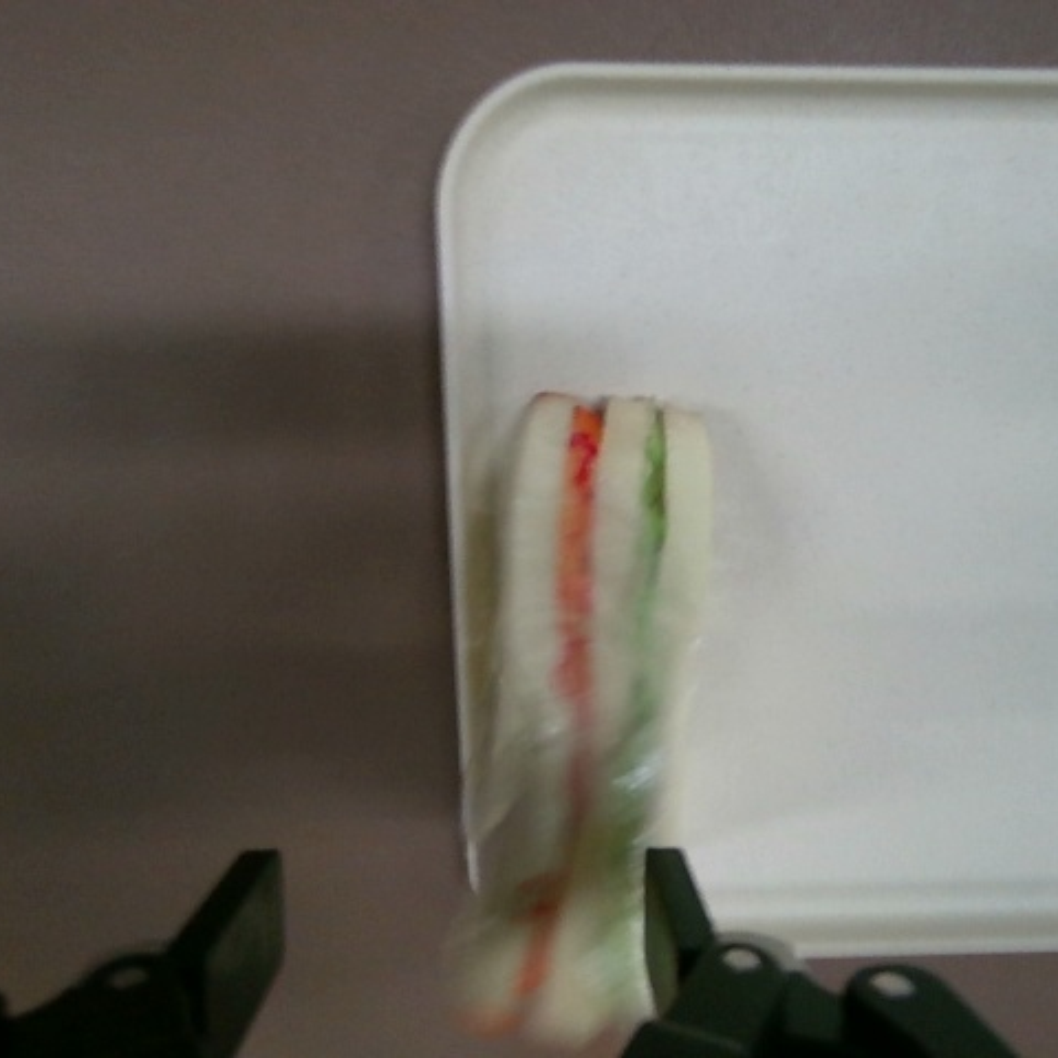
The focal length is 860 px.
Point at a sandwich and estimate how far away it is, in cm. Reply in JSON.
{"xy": [598, 662], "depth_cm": 19.9}
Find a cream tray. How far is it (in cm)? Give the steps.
Location: (973, 441)
Opposite edges: (857, 69), (857, 953)
Apparent span = 953 − 69 = 884 px
True span ≈ 27.6 cm
Depth = focal length × true span / apparent span = 860 × 27.6 / 884 = 26.9 cm
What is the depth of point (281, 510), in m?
0.252
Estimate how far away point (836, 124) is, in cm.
22.7
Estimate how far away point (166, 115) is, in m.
0.221
